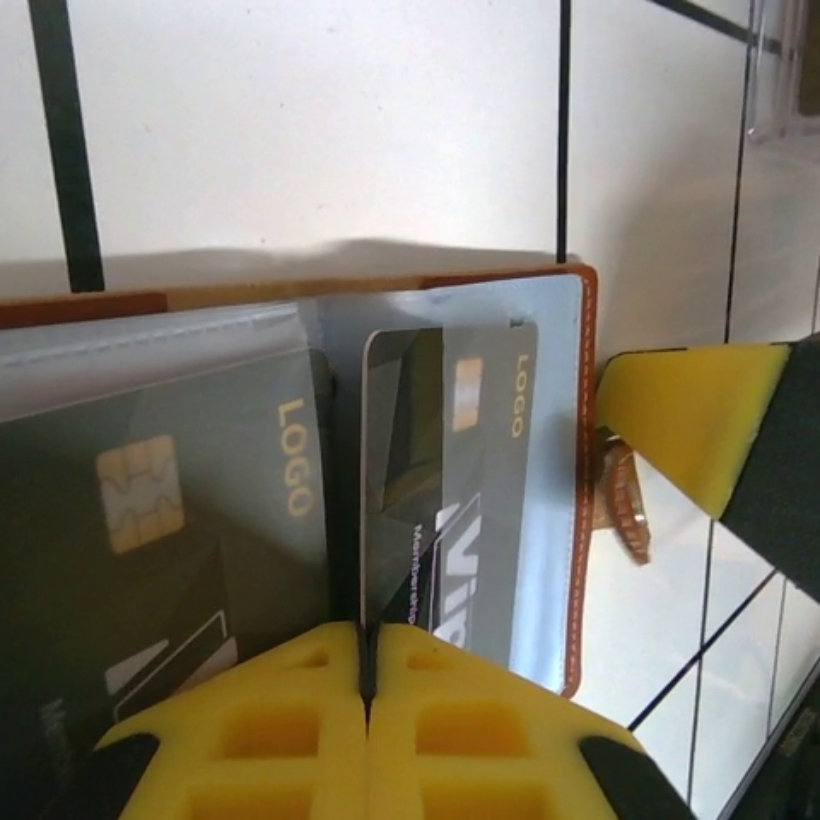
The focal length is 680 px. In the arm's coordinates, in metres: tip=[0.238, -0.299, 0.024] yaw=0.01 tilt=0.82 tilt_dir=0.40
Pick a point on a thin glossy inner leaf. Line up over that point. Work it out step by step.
Thin glossy inner leaf: at (397, 462)
Going straight down, the gripper lands at: (295, 621)
Offset right in the image ≈ 0.006 m
Offset up in the image ≈ 0.027 m
Image right, in the arm's axes = (cos(yaw), sin(yaw)) = (cos(0.01), sin(0.01)) = (1.000, 0.010)
Image up, in the arm's axes = (-sin(yaw), cos(yaw)) = (-0.010, 1.000)
Move = offset right × image right + offset up × image up = 0.006 × (1.000, 0.010) + 0.027 × (-0.010, 1.000) = (0.006, 0.027) m
Target = tip + move = (0.238, -0.299) + (0.006, 0.027) = (0.244, -0.272) m
Distance to move = √(0.006² + 0.027²) = 0.028 m
Already lined up (within 0.02 m)? 0.028 ≥ 0.02, so no
